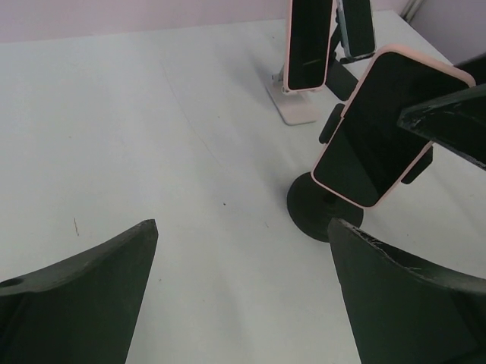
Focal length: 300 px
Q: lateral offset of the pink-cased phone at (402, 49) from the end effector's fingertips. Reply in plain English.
11.4 cm right to line up with the pink-cased phone at (402, 49).

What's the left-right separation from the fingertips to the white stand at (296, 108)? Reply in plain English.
Estimate: 9.4 cm right.

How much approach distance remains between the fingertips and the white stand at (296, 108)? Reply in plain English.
Roughly 36.1 cm ahead of the tips.

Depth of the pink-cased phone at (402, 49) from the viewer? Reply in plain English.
Approximately 20.8 cm.

